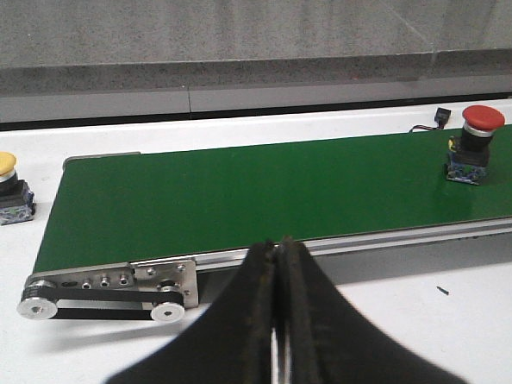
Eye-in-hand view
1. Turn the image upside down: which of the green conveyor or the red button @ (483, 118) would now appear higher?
the green conveyor
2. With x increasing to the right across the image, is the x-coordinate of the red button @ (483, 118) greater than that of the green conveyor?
yes
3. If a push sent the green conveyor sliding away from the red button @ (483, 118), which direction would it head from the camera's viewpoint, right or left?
left
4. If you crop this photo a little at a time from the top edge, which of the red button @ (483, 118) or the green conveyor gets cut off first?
the red button
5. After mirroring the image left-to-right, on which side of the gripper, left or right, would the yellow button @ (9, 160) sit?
right
